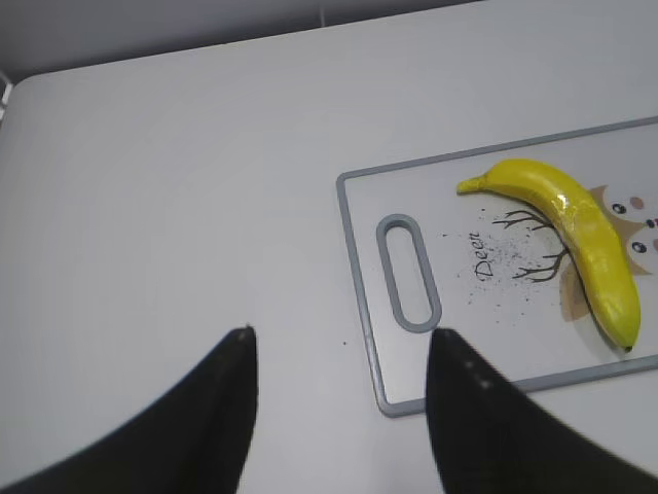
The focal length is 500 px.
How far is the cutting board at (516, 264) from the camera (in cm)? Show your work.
Real span ≈ 22.5 cm
Opposite edges: (495, 145), (539, 388)
Span in the image = √((539 - 495)² + (388 - 145)²) = 247 px
Distance from the camera = focal length · real span / span in the image = 500 · 22.5 / 247 = 45.5 cm
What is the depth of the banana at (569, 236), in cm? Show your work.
Real span ≈ 15.7 cm
Opposite edges: (494, 165), (639, 303)
Span in the image = √((639 - 494)² + (303 - 165)²) = 200 px
Distance from the camera = focal length · real span / span in the image = 500 · 15.7 / 200 = 39.2 cm
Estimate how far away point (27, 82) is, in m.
0.605
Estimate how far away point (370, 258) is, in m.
0.447
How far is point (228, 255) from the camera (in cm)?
46.7
